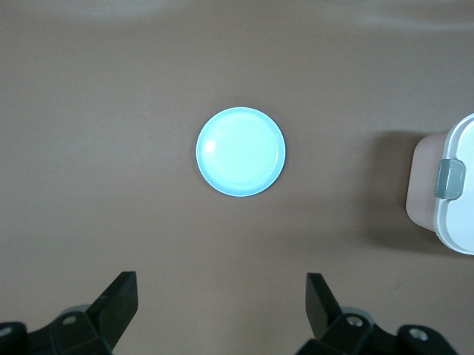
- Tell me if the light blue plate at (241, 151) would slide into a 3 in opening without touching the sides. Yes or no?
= no
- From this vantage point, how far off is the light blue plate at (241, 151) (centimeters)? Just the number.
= 61.1
